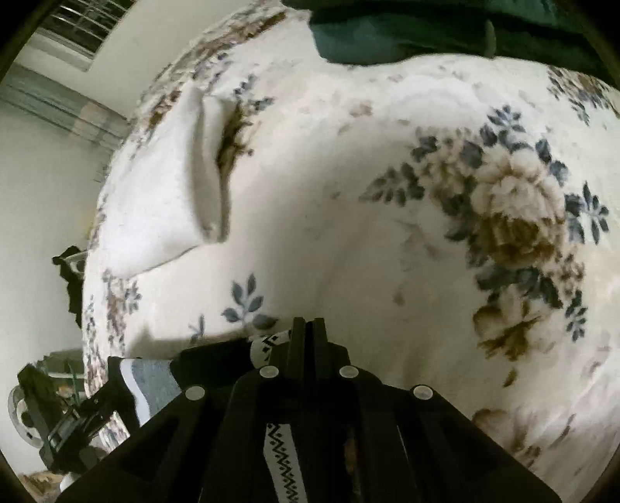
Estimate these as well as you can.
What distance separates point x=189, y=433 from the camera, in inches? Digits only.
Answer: 1.9
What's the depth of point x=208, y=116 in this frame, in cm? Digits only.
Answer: 26.9
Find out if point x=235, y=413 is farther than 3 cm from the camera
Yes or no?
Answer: Yes
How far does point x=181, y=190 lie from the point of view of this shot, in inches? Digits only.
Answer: 9.5
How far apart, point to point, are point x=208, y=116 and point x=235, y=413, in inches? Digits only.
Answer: 14.0
